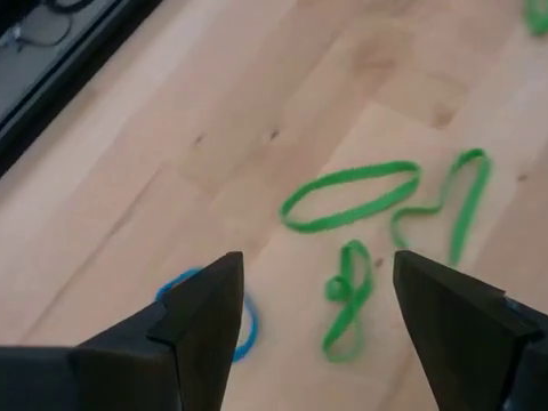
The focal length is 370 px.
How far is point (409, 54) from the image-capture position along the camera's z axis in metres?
0.23

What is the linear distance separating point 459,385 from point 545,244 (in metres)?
0.14

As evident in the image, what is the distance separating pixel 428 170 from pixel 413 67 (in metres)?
0.07

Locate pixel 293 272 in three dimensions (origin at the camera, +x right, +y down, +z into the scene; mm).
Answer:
(11, 36, 200)

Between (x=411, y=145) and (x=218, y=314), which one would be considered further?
(x=411, y=145)

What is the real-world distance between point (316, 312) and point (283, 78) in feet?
0.51

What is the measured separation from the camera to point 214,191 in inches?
9.17

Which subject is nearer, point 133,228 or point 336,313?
point 336,313

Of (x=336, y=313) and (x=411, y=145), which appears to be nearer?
(x=336, y=313)

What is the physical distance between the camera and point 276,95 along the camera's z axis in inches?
9.82

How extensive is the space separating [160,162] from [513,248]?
0.21 m

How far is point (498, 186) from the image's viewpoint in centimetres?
19.0

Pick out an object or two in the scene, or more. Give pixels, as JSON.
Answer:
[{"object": "blue band", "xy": [243, 323]}, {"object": "twisted green band", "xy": [346, 299]}]

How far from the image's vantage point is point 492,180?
0.629 ft

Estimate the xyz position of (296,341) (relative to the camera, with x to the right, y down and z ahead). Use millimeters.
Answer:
(11, 69, 186)

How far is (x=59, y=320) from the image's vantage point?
0.23 meters

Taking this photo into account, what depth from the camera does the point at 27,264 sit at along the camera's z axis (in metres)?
0.25

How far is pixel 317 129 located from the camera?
231mm
